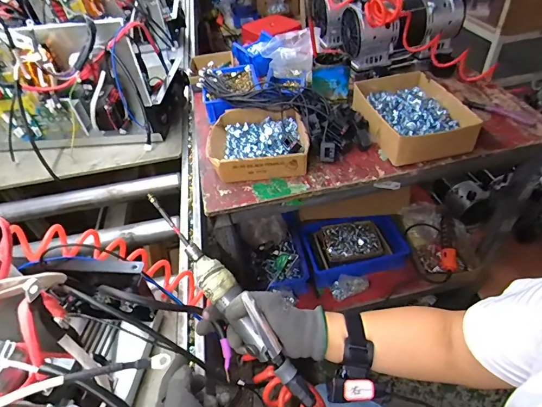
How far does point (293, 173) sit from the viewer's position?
0.709 metres

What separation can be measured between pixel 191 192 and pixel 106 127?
34.7 cm

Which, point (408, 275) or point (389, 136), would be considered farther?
point (408, 275)

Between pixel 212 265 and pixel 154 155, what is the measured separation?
0.504 meters

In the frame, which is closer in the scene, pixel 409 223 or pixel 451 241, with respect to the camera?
pixel 451 241

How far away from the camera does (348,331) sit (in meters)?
0.440

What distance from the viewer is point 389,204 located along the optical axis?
43.68 inches

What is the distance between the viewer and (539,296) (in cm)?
34.1

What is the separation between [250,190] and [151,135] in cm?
35.1

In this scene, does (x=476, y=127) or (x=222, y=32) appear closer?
(x=476, y=127)

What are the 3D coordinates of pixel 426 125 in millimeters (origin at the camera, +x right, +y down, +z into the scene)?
(326, -163, 734)

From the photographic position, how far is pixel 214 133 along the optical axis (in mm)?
802

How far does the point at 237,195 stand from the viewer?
0.697 m

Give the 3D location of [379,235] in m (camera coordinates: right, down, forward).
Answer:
(0.347, 0.103, 1.116)

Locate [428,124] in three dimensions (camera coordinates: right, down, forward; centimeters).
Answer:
(32.9, -16.4, 73.4)

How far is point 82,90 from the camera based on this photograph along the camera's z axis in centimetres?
85.6

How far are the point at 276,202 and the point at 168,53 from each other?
95.6 cm

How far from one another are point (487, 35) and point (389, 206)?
1.484 meters

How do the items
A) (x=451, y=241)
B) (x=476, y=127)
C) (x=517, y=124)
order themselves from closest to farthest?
(x=476, y=127) < (x=517, y=124) < (x=451, y=241)

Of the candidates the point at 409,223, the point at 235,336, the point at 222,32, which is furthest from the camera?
the point at 222,32

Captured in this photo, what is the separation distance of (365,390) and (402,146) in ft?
1.429

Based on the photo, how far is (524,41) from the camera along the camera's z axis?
189.1cm

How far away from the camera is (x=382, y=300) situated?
1061 millimetres
